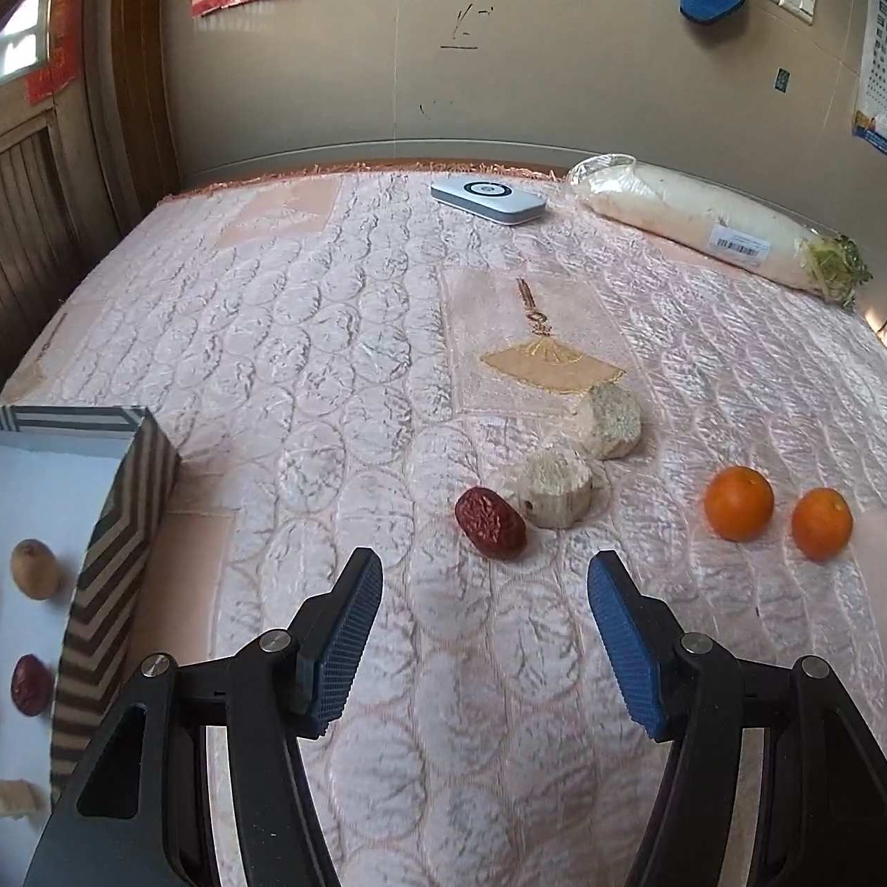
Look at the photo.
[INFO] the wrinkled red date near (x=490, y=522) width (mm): 18
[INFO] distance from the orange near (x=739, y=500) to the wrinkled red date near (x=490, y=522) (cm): 10.2
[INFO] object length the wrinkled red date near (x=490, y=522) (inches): 1.1
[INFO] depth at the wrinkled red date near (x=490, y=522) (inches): 5.7
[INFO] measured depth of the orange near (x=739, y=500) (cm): 15.2
